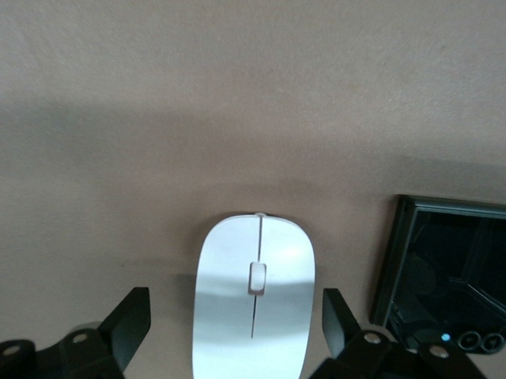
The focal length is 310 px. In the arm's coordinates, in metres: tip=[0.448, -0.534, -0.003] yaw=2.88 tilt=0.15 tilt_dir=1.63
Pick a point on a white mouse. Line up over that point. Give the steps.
White mouse: pixel (254, 304)
Where the gripper would land: (236, 308)
Offset right in the picture: about 0.009 m
Offset up in the picture: about 0.016 m
Picture right, in the arm's axes = (cos(yaw), sin(yaw)) = (cos(2.88), sin(2.88)) = (-0.966, 0.259)
Picture up, in the arm's axes = (-sin(yaw), cos(yaw)) = (-0.259, -0.966)
Move = offset right * picture right + offset up * picture up = 0.009 * (-0.966, 0.259) + 0.016 * (-0.259, -0.966) = (-0.013, -0.013) m
New position = tip + move = (0.448, -0.534) + (-0.013, -0.013) = (0.435, -0.547) m
Distance to move = sqrt((-0.013)^2 + (-0.013)^2) = 0.018 m
Lined up already (within 0.02 m)? 0.018 < 0.02, so yes
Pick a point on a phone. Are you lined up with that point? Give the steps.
Phone: pixel (443, 272)
Where the gripper would land: (236, 308)
Offset right in the picture: about 0.107 m
Offset up in the picture: about 0.020 m
Picture right, in the arm's axes = (cos(yaw), sin(yaw)) = (cos(2.88), sin(2.88)) = (-0.966, 0.259)
Picture up, in the arm's axes = (-sin(yaw), cos(yaw)) = (-0.259, -0.966)
Move = offset right * picture right + offset up * picture up = 0.107 * (-0.966, 0.259) + 0.020 * (-0.259, -0.966) = (-0.109, 0.008) m
New position = tip + move = (0.448, -0.534) + (-0.109, 0.008) = (0.339, -0.526) m
Distance to move = sqrt((-0.109)^2 + 0.008^2) = 0.109 m
Lined up (within 0.02 m)? 0.109 >= 0.02, so no
